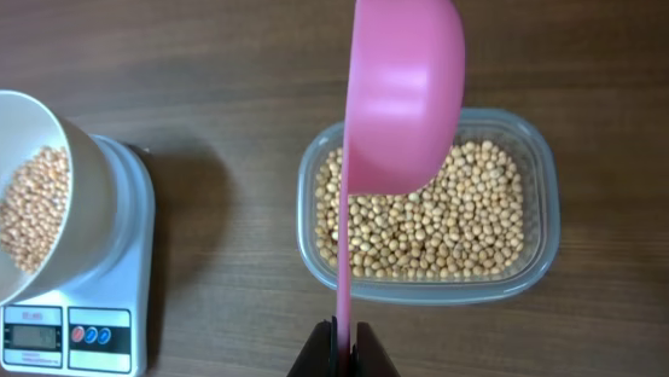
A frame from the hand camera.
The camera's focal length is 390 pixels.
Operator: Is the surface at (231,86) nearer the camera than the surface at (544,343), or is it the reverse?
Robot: surface at (544,343)
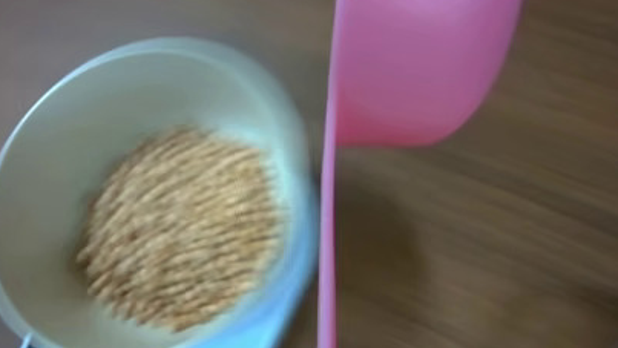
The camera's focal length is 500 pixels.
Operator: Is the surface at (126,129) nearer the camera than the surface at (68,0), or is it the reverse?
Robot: surface at (126,129)
